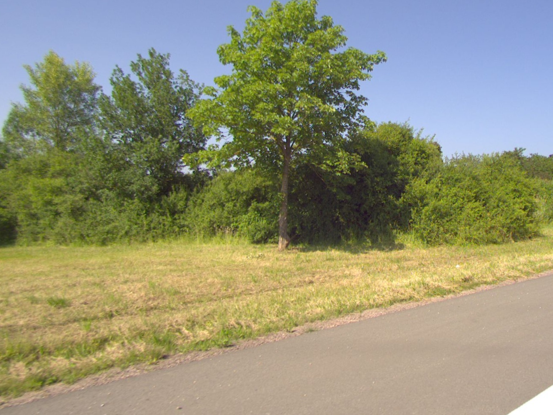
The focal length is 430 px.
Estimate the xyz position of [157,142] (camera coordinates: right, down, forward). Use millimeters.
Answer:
(-5804, -3102, 21850)

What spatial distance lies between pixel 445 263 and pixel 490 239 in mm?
6149

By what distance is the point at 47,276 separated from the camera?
1171 centimetres

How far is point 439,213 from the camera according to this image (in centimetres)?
1615

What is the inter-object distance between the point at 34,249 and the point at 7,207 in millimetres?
3863

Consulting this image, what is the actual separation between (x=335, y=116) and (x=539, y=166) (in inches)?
2716

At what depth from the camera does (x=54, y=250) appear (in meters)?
21.6

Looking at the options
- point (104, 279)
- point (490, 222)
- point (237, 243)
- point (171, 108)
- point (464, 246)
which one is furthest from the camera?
point (171, 108)

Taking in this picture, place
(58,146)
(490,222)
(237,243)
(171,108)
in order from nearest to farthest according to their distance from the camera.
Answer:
(490,222), (237,243), (171,108), (58,146)

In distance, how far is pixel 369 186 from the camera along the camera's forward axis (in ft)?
58.4

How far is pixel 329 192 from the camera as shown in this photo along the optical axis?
17931 millimetres

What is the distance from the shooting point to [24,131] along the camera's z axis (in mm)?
32665

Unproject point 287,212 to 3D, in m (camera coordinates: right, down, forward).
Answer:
(0.55, 0.21, 18.95)

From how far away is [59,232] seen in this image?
23.1 metres

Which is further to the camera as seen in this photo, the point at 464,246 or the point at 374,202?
the point at 374,202

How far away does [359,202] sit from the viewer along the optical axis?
18037mm

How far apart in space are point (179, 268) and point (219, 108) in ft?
15.3

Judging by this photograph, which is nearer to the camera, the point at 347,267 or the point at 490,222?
the point at 347,267

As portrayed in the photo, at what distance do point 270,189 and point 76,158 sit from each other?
15902mm

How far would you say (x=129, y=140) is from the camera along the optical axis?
22860mm

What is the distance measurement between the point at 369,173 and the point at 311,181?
2.48 m

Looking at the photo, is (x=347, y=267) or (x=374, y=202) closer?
(x=347, y=267)

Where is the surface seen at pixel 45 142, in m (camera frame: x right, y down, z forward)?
(-15.57, -4.26, 30.80)
